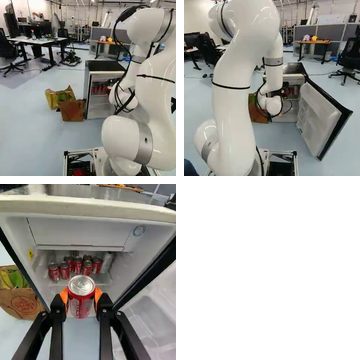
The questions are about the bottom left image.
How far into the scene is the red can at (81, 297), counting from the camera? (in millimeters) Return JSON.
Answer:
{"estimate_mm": 151}
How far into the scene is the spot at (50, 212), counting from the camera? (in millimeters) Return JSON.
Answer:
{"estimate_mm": 169}
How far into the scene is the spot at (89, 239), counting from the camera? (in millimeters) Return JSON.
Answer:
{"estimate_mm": 315}
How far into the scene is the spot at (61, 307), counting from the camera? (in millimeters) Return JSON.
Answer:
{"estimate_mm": 123}
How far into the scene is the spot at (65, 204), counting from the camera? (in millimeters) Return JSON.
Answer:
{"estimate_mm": 163}
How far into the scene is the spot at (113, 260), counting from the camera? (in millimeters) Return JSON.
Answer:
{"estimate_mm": 550}
